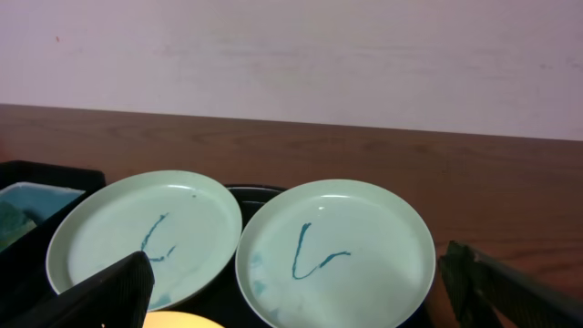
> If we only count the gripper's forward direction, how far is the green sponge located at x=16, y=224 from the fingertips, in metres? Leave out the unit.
0.196
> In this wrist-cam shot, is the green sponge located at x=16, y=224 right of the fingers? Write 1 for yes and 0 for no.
0
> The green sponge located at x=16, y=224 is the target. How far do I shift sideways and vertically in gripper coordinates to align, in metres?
left: 0.307 and down: 0.129
